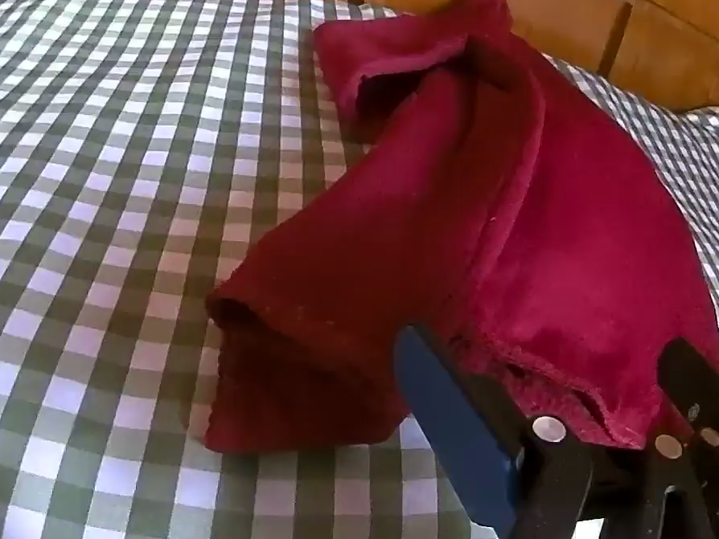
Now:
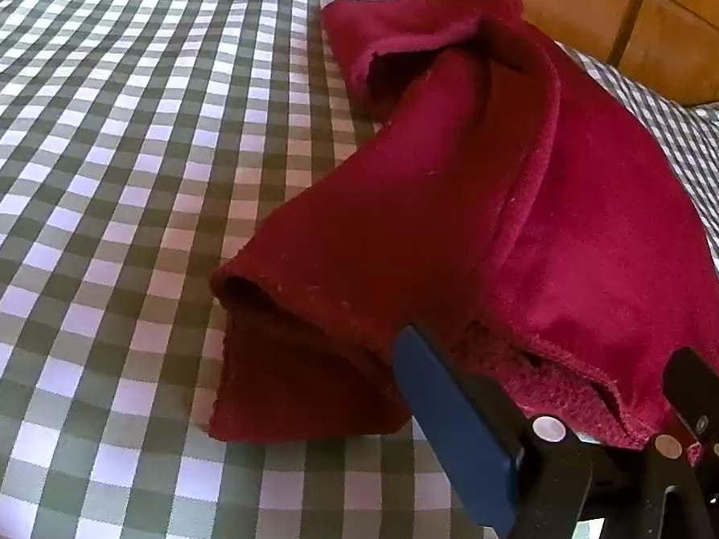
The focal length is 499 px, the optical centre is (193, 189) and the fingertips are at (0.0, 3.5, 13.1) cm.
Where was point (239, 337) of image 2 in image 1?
[233, 355]
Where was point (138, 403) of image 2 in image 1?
[138, 418]
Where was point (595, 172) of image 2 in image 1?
[579, 186]
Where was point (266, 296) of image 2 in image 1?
[257, 317]
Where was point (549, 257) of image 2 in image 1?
[532, 272]
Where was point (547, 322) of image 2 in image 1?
[530, 334]
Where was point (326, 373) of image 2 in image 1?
[314, 388]
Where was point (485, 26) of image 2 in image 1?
[472, 44]
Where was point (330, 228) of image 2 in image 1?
[319, 250]
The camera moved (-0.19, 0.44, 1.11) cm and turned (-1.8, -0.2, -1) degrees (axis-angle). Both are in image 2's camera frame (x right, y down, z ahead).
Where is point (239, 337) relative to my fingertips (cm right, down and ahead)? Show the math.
Same point in image 1: (233, 355)
Lens distortion: small
With the camera's turn undone = (233, 355) rotated by (1.8, 0.2, 1) degrees = (232, 338)
Parallax in x = 232 - 239 = -7 px, too small to triangulate
Depth: about 16.9 cm
Right of the camera: about 1.6 cm
Down from the camera: about 5.2 cm
From the fingertips = (right, down, depth) - fingertips = (1.6, 5.2, 16.9) - (0.0, 3.5, 13.1) = (1.6, 1.7, 3.8) cm
If I closed now, would that point be between the fingertips? no
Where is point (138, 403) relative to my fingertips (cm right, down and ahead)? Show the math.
Same point in image 1: (138, 418)
Lens distortion: too large to triangulate
Depth: about 16.5 cm
Right of the camera: about -1.9 cm
Down from the camera: about 7.6 cm
From the fingertips = (right, down, depth) - fingertips = (-1.9, 7.6, 16.5) - (0.0, 3.5, 13.1) = (-1.9, 4.1, 3.4) cm
If I closed now, would that point be between the fingertips? no
